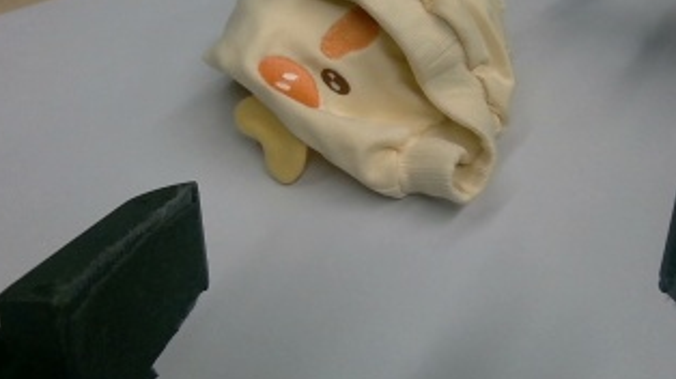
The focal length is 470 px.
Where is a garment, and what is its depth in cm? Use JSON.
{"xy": [377, 72], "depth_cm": 22.6}
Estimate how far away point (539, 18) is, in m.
0.368
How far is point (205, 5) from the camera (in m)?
0.347
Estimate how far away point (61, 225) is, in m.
0.201
